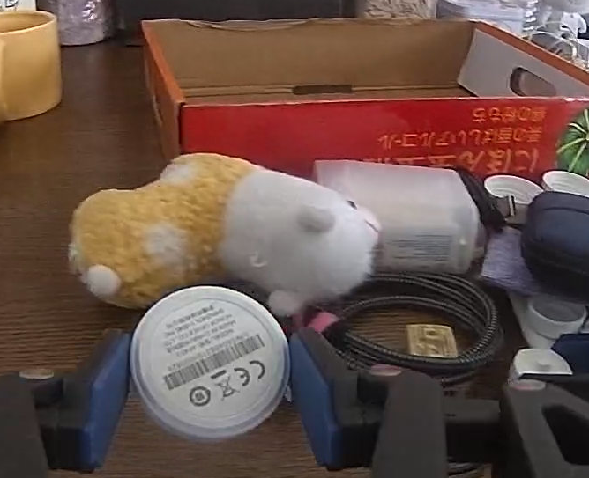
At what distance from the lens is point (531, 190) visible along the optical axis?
411 millimetres

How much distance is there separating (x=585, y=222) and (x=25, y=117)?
42.8cm

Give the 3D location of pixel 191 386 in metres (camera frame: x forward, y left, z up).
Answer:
(0.142, 0.022, -0.033)

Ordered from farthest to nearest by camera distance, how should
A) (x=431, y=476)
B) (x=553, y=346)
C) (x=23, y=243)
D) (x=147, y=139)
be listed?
(x=147, y=139) > (x=23, y=243) > (x=553, y=346) > (x=431, y=476)

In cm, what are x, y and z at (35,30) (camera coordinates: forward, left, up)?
(47.9, 20.6, 16.7)

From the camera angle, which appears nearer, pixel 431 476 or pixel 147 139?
pixel 431 476

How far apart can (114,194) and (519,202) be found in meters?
0.248

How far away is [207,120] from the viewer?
344mm

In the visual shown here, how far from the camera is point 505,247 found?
1.128ft

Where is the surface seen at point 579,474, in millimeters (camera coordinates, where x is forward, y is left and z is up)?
(71, -35, -29)

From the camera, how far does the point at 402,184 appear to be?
34.4cm

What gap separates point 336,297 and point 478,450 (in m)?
0.181

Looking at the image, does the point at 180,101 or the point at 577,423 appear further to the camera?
the point at 180,101

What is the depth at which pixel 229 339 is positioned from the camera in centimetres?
15.0

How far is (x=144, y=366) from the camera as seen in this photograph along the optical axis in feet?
0.473

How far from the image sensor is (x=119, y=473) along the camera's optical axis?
0.221 m

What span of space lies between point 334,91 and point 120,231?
1.197 ft

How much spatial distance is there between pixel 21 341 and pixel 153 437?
0.084 meters

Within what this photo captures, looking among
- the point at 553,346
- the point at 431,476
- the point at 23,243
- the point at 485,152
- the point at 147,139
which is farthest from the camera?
the point at 147,139

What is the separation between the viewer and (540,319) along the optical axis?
29.2 cm

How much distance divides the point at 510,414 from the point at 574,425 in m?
0.010

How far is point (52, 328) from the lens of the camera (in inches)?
11.22
